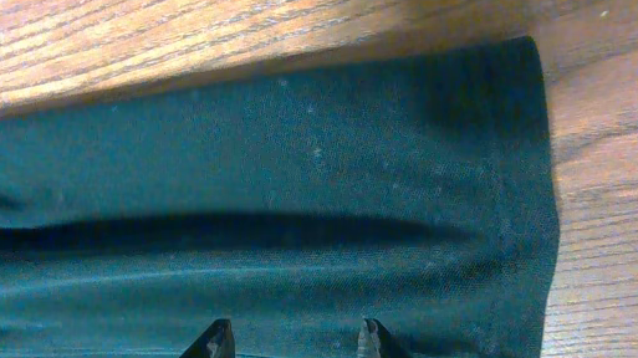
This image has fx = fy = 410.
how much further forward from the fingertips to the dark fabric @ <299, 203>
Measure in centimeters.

7.9

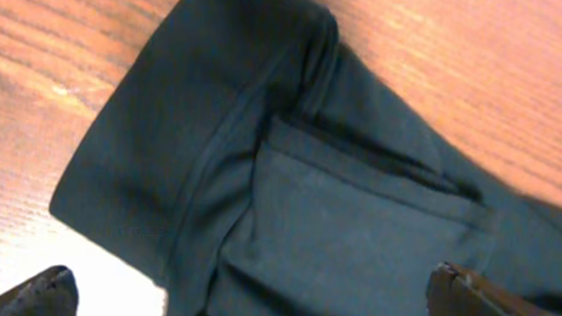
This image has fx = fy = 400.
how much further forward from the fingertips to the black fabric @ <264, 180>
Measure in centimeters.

13.0

